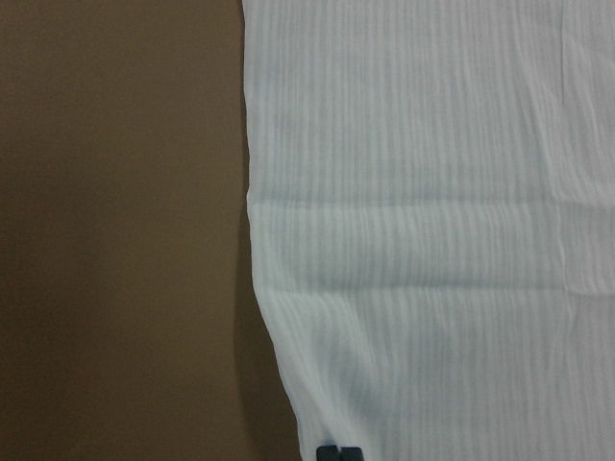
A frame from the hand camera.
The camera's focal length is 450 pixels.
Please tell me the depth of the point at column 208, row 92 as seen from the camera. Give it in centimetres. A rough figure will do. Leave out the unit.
22

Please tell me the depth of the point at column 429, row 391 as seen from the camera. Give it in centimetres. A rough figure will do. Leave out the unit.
19

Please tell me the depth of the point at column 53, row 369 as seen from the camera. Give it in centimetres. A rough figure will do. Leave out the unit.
19

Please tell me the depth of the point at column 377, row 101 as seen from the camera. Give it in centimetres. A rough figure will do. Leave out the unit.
23

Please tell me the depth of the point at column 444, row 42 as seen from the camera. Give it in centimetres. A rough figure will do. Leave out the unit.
24

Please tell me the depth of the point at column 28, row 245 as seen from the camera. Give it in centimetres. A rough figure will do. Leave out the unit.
20

